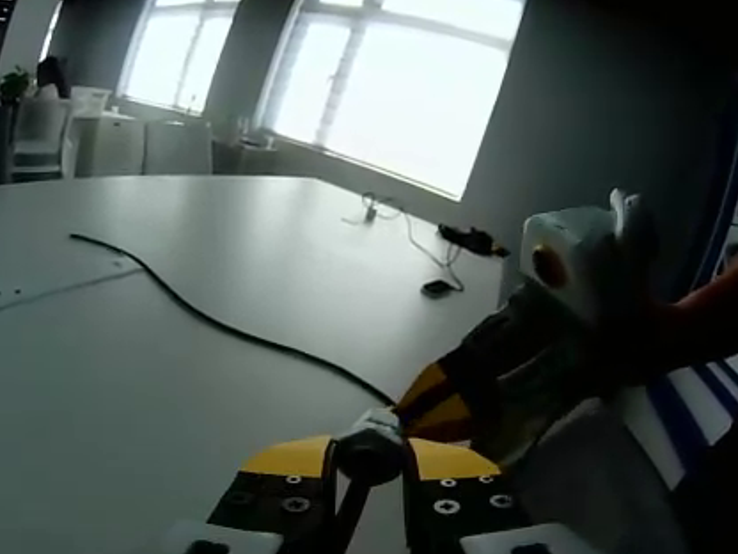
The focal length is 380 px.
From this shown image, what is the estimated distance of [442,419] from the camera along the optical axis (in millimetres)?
208

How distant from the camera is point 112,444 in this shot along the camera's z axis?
258mm

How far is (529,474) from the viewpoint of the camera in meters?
0.326

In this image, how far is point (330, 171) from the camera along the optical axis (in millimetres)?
2622

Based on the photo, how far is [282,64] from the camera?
8.934 feet

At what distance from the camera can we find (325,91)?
261.4 cm

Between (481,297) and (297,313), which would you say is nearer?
(297,313)

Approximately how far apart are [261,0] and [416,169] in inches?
86.73

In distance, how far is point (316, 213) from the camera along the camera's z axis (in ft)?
4.379

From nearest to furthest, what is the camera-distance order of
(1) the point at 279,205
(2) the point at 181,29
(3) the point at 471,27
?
(1) the point at 279,205 < (3) the point at 471,27 < (2) the point at 181,29

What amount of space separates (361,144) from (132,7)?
412.8 centimetres

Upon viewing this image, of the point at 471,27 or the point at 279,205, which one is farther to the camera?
the point at 471,27

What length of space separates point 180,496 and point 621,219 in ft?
1.218

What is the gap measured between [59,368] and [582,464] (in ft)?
1.780

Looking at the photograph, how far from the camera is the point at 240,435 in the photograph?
0.338m

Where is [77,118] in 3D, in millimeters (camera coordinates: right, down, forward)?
(-2638, -1422, 2406)

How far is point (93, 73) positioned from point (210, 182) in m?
4.802

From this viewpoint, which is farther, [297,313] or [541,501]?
[297,313]

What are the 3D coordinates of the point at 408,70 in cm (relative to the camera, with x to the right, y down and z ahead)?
(27.8, -143.7, 232.8)

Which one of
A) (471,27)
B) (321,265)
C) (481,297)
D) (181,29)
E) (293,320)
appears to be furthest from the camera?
(181,29)

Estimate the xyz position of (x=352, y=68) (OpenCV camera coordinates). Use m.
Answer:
(-0.126, -1.550, 2.494)

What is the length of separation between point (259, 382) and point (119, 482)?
21.6cm

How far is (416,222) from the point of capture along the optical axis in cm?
188.1
